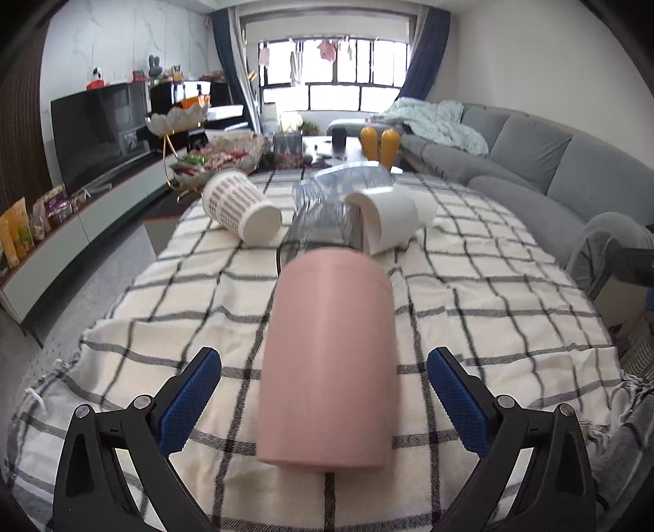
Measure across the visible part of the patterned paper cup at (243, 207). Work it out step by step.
True size ≈ 6.0 cm
Edges: (224, 228), (261, 190)
Size in the image = √((261 − 224)² + (228 − 190)²) = 53 px
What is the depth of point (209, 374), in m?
0.093
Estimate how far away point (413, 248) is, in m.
0.272
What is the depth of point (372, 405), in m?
0.092
